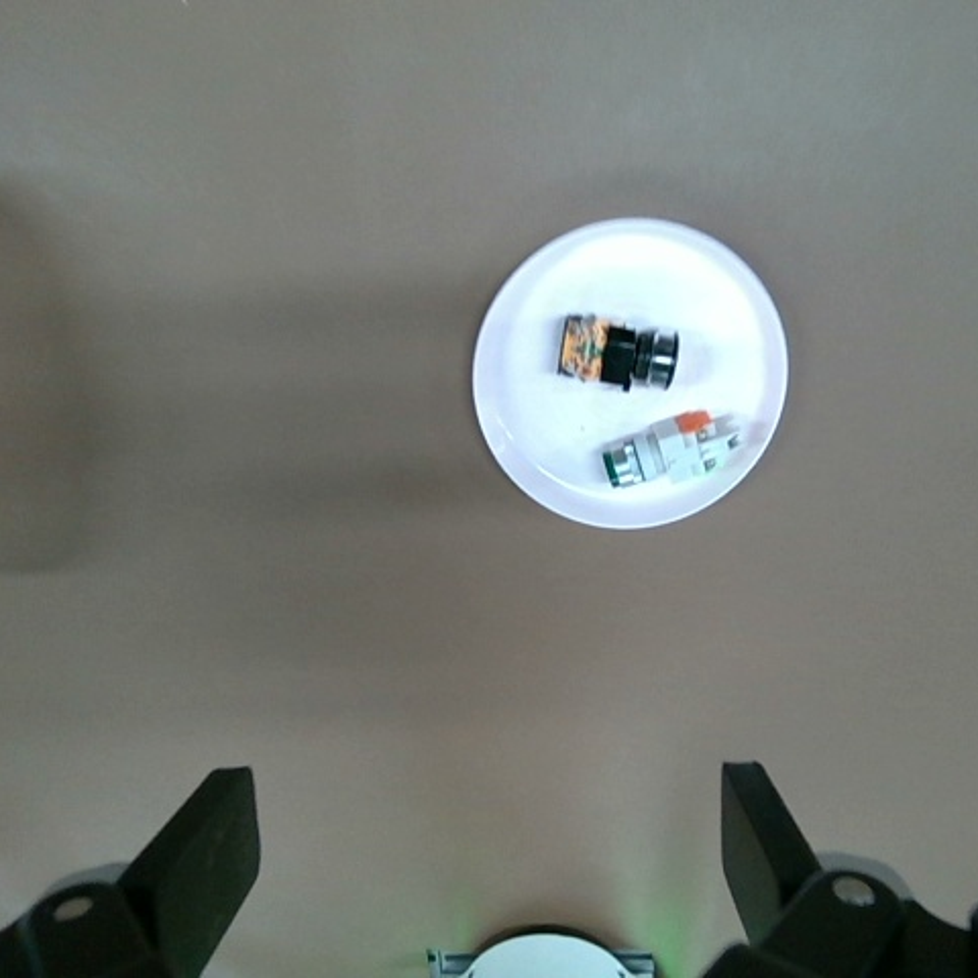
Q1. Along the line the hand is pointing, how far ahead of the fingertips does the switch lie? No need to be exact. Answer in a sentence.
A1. The switch is 31 cm ahead.

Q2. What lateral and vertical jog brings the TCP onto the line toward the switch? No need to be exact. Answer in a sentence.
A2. Correction is 9 cm to the right and 5 cm up.

